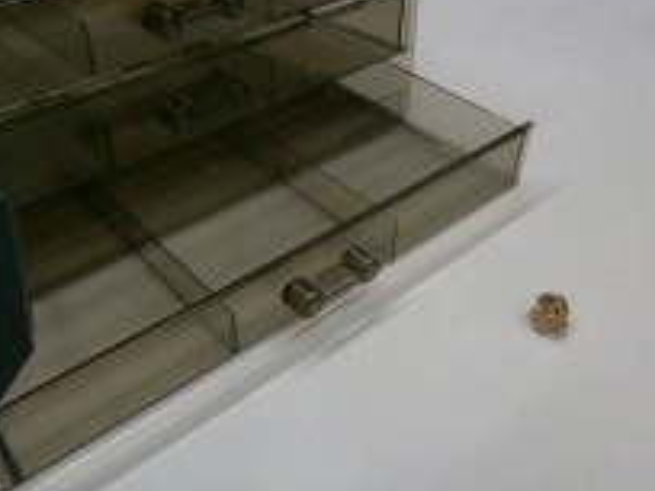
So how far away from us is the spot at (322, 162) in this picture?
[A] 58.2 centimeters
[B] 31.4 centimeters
B
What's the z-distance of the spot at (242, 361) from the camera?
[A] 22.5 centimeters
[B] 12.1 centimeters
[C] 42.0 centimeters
A
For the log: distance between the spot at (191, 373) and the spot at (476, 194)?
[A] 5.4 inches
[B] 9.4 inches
A
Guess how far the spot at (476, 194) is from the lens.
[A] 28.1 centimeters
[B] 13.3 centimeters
A
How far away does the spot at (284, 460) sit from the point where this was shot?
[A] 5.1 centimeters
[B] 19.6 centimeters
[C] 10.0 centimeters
B
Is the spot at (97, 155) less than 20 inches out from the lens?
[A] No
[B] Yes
B
